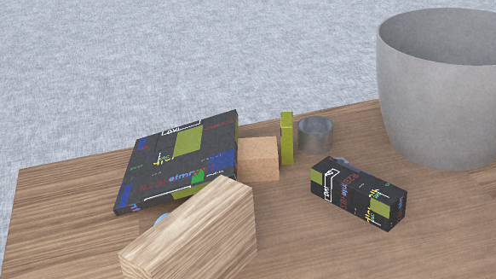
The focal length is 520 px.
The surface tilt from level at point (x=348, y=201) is 90°.
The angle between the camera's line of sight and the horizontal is 32°.
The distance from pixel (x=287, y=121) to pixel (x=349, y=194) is 11.8 centimeters.
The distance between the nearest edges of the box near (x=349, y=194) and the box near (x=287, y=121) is 4.8 centimeters.
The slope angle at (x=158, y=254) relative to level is 0°.
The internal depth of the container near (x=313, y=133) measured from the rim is 2.2 centimeters.
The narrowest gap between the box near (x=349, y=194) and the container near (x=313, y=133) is 5.0 centimeters.
